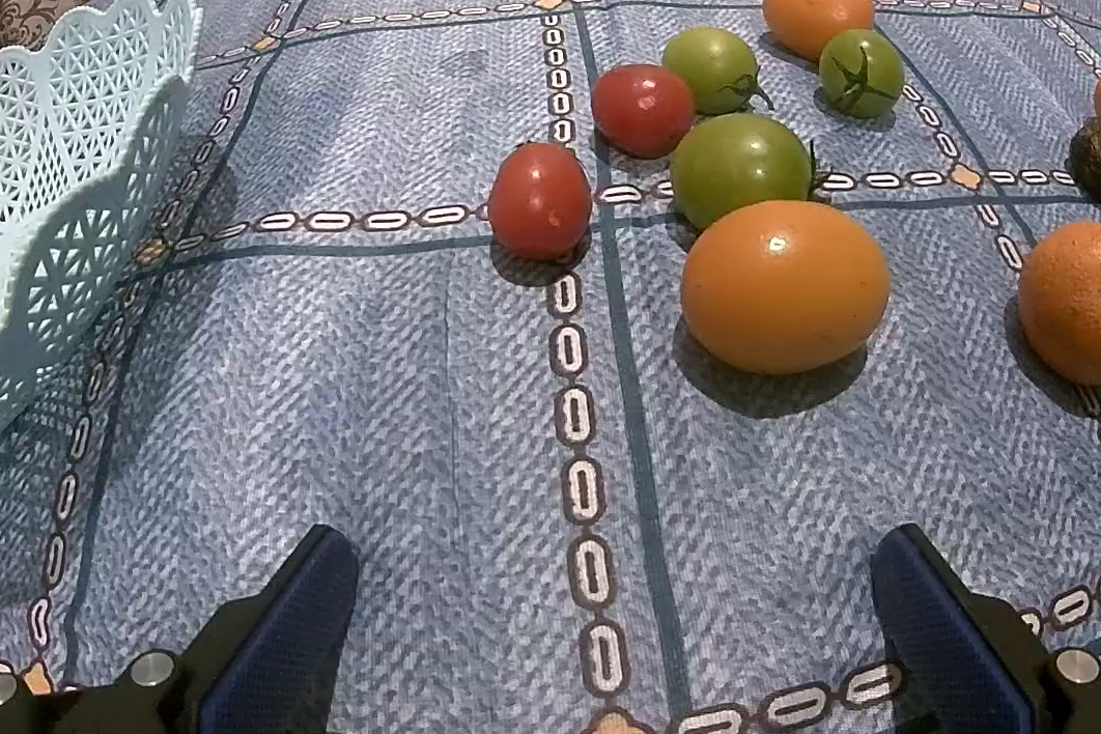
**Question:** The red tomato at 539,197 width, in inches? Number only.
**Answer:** 0.9

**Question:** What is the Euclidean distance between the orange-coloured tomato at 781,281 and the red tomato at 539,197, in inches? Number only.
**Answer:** 2.3

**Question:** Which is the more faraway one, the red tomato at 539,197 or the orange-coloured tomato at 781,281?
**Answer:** red tomato

